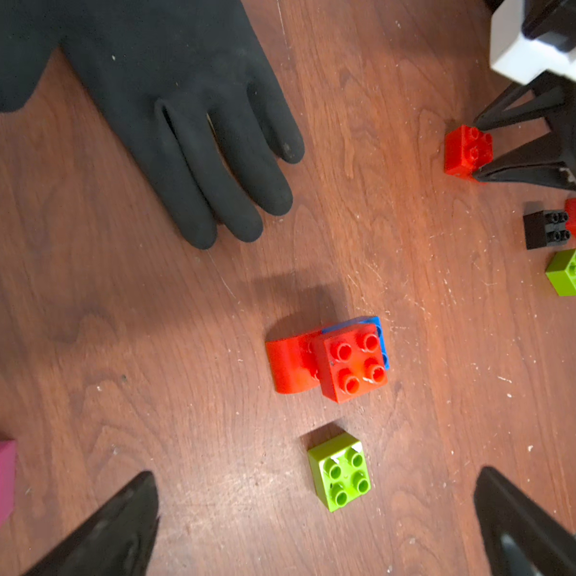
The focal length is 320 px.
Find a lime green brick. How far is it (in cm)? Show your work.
Location: (337, 459)
Edges: (313, 478), (365, 465)
Size in pixels = √((365 − 313)² + (478 − 465)²) = 54 px
True size ≈ 3.4 cm
Depth = focal length × true size / size in pixels = 320 × 3.4 / 54 = 20.1 cm
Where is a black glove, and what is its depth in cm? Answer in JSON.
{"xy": [168, 61], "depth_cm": 17.2}
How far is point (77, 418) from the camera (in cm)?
16.6
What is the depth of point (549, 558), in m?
0.064
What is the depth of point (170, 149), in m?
0.169
